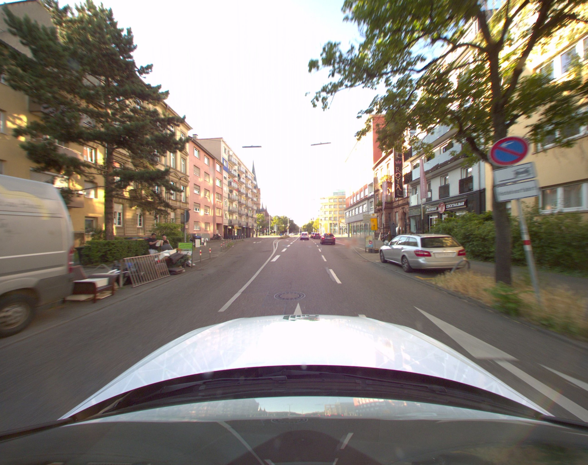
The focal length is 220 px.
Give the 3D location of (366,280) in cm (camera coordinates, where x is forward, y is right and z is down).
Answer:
(707, 221, 157)

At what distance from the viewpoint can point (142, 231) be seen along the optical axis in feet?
75.0

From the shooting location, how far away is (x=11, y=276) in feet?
12.0

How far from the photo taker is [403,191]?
2901 cm

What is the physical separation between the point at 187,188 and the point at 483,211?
1325 inches

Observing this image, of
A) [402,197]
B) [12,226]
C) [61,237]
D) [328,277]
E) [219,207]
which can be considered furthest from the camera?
[219,207]

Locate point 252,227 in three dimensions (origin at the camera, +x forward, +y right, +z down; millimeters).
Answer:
(72289, -15058, -1155)

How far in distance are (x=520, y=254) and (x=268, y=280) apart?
32.4ft

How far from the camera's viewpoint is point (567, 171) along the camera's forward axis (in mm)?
9401

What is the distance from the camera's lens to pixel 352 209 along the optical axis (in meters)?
57.1

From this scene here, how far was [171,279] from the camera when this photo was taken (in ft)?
27.3

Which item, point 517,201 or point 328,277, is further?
point 517,201

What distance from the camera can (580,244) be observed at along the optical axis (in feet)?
22.5

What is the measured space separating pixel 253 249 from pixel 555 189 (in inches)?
790

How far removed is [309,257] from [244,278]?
642 cm

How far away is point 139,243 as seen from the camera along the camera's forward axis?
12412 mm

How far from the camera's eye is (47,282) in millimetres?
4148

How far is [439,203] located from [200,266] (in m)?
21.5

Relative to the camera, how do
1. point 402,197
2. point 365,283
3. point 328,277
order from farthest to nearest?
point 402,197
point 328,277
point 365,283

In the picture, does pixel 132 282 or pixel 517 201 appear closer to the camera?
pixel 132 282

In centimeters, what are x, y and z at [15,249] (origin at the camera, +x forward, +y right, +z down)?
(371, -476, 30)

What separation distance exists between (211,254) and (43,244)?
14.0 metres

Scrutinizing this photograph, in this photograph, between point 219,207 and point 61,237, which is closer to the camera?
point 61,237
